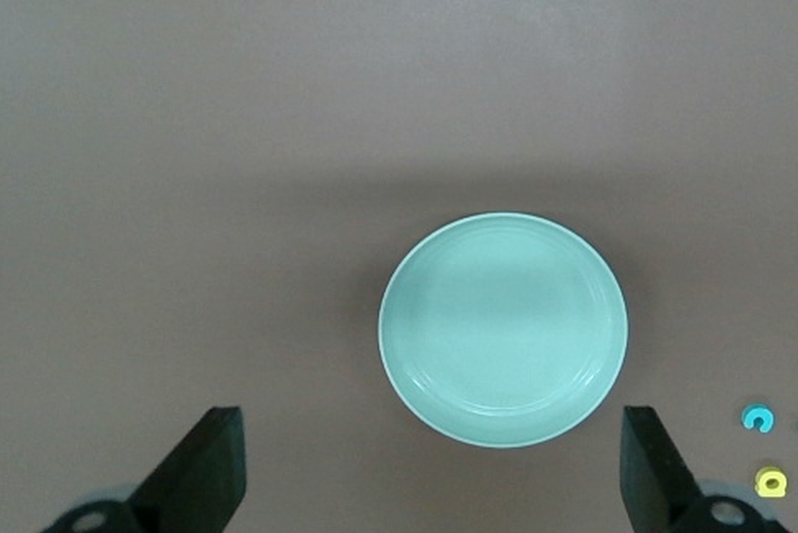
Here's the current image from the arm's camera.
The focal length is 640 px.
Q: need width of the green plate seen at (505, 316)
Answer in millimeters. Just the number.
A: 197
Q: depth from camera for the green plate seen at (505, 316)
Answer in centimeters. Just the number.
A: 52.8
